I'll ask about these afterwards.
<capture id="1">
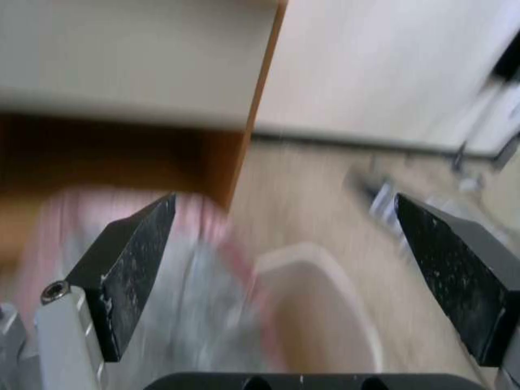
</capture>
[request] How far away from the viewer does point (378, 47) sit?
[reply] 94.1 cm
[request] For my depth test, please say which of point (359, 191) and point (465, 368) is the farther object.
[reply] point (359, 191)
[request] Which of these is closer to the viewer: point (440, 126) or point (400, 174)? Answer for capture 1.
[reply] point (400, 174)
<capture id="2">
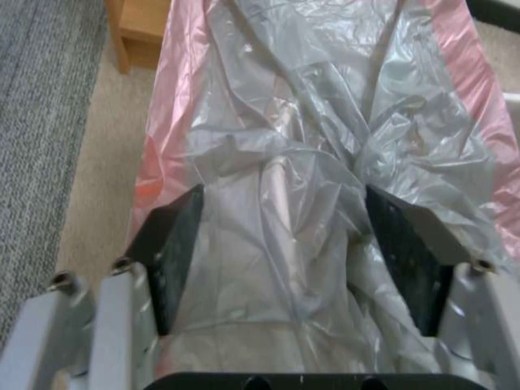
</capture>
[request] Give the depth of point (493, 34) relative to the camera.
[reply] 80.0 cm
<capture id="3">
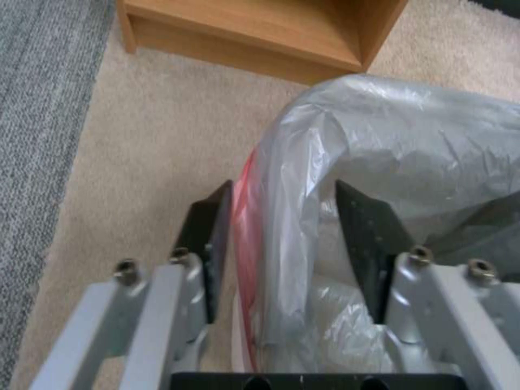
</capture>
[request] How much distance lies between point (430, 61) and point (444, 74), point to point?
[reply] 3.9 cm
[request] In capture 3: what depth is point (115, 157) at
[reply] 36.7 cm
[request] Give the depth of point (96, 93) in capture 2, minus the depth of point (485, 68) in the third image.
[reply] -24.1 cm
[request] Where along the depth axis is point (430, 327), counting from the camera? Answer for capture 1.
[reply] 70.4 cm
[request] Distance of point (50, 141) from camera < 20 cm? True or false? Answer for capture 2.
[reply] false
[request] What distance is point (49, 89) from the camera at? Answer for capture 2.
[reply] 38.9 cm
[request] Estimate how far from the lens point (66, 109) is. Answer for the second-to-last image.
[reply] 38.6 cm
